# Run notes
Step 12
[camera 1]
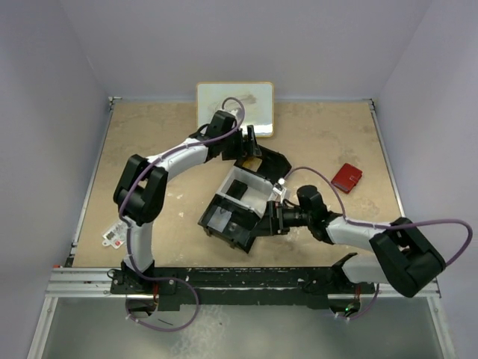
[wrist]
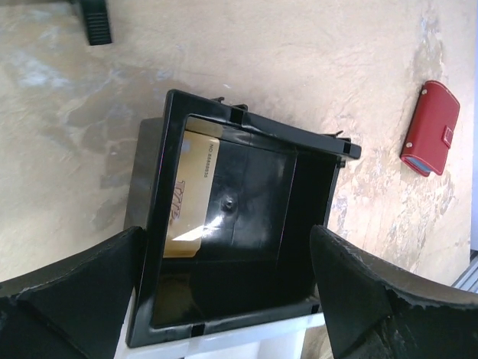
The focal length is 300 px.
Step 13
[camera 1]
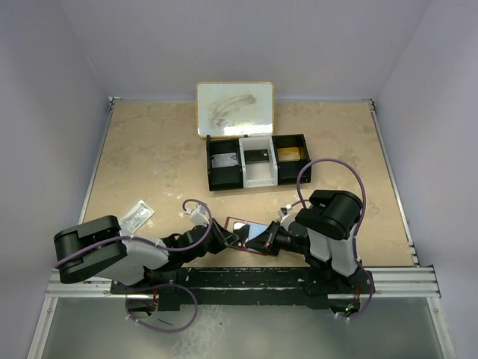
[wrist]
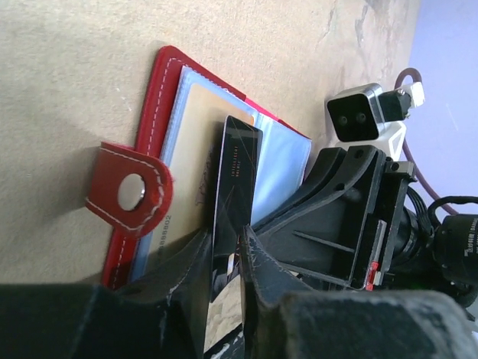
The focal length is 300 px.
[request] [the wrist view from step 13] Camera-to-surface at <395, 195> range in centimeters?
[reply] 20.8cm
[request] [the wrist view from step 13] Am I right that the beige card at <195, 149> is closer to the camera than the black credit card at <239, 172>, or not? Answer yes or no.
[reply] yes
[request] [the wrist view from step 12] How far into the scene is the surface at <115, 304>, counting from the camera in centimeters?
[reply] 11.2cm
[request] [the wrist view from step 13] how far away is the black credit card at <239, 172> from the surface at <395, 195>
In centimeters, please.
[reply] 12.5cm
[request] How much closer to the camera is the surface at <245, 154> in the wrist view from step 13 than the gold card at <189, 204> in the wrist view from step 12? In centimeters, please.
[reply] 3.6cm
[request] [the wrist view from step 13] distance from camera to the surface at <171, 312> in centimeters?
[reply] 6.3cm
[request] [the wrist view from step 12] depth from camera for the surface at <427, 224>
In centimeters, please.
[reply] 44.7cm
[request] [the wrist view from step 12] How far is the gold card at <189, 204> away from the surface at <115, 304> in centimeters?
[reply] 8.5cm
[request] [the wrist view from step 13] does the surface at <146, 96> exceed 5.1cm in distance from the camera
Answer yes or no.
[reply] yes
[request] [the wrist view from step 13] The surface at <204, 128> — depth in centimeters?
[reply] 13.4cm
